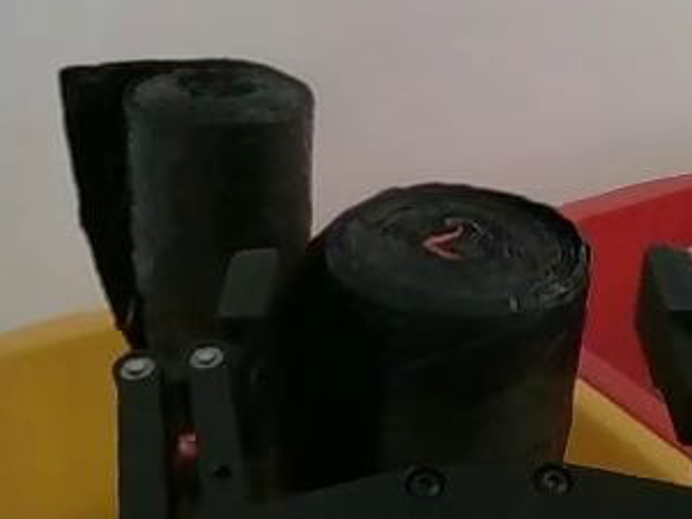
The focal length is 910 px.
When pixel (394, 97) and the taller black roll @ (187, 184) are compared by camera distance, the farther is pixel (394, 97).
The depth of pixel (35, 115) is 369 mm.
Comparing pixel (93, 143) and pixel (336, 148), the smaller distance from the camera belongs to pixel (93, 143).
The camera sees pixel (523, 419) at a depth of 150 mm.
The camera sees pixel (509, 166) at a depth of 492 mm.
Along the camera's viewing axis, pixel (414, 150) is 458 mm out.
